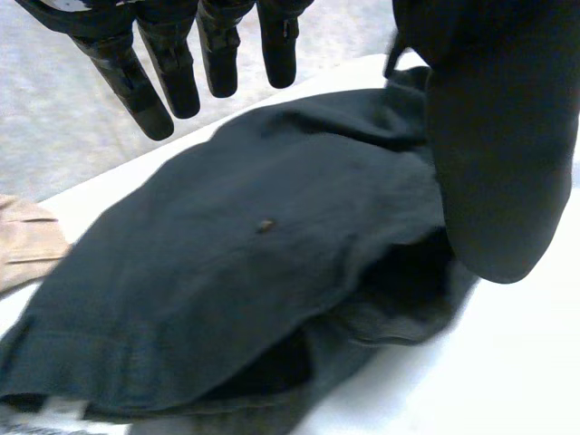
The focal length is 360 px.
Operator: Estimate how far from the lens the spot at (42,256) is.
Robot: 38.2 centimeters.
